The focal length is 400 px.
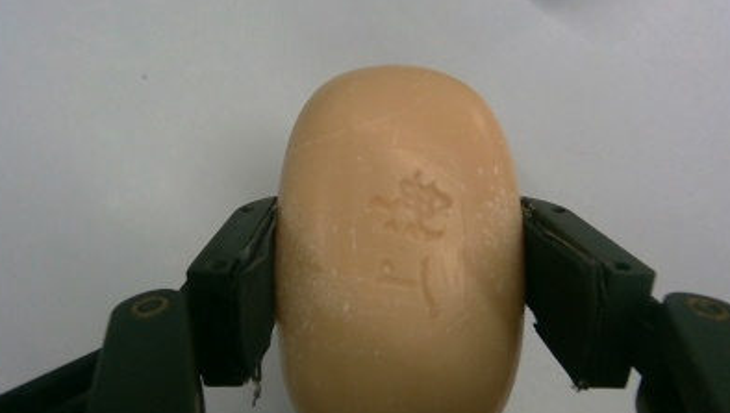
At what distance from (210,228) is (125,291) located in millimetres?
37

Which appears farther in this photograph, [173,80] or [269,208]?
[173,80]

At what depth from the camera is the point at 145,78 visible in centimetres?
17.3

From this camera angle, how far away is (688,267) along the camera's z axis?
0.593 ft

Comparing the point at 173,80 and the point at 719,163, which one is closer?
the point at 173,80

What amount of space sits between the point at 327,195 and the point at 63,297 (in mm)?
126

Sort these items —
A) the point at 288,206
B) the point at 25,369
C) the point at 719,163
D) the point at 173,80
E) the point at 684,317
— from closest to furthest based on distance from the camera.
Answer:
1. the point at 684,317
2. the point at 288,206
3. the point at 25,369
4. the point at 173,80
5. the point at 719,163

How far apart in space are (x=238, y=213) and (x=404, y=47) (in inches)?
5.51

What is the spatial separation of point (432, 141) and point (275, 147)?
10.5 centimetres

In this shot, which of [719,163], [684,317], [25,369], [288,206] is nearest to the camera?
[684,317]

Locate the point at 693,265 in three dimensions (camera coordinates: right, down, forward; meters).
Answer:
(0.149, 0.027, 0.181)

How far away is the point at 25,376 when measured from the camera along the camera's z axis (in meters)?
0.14

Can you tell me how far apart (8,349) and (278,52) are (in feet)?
0.51

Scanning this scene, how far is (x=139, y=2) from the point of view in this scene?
184 millimetres

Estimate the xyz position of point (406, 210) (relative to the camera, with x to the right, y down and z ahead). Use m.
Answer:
(0.008, 0.001, 0.078)

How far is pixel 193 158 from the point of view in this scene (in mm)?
167

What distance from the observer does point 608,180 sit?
189 millimetres

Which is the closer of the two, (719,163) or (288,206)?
(288,206)

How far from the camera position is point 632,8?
0.22 m

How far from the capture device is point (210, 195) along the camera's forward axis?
16.3 cm

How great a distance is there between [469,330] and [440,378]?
0.034ft

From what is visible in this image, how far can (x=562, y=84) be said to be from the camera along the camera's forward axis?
0.20 meters

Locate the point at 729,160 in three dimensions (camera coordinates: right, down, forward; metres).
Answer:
(0.183, -0.023, 0.201)
